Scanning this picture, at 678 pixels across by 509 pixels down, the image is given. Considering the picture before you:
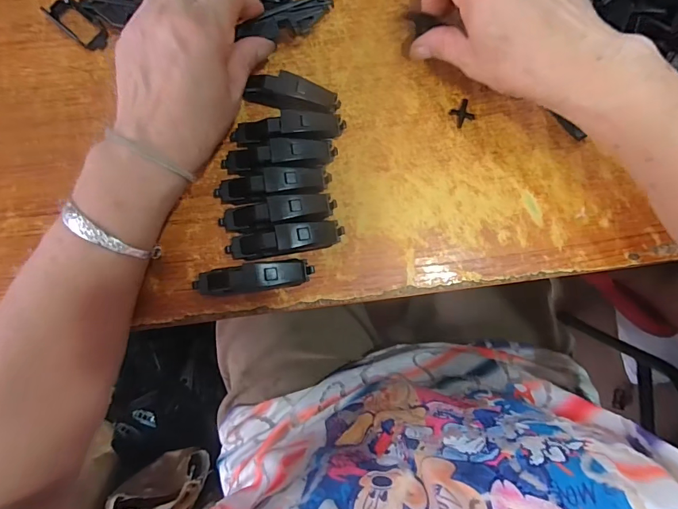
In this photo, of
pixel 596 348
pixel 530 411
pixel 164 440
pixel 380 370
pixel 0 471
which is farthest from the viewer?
pixel 596 348

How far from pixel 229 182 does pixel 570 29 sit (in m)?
0.229

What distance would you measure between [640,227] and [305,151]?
256 millimetres

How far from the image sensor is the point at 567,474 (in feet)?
0.686

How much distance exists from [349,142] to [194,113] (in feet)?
0.379

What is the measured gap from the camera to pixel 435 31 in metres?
0.280

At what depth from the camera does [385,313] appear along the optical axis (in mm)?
555

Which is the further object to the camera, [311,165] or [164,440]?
[164,440]

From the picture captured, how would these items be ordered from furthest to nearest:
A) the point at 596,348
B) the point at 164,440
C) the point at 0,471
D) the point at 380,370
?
the point at 596,348, the point at 164,440, the point at 380,370, the point at 0,471

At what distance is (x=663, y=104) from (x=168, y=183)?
0.276m

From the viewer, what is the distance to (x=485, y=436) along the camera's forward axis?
0.835 ft

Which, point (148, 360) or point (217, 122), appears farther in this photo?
point (148, 360)

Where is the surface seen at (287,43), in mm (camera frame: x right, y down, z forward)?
(-41, -167, 310)

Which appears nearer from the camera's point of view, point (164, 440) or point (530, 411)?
point (530, 411)

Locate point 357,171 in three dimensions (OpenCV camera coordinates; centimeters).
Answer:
(1.4, -6.4, 30.3)

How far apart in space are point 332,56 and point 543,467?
300mm

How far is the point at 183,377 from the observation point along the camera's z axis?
785mm

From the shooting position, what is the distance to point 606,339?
0.763m

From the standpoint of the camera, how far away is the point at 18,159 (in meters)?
0.294

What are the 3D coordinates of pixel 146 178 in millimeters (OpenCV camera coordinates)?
(-114, -46, 236)

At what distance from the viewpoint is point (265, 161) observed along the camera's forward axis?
27.9cm

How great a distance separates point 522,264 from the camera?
302mm

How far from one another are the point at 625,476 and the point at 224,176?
0.959 feet
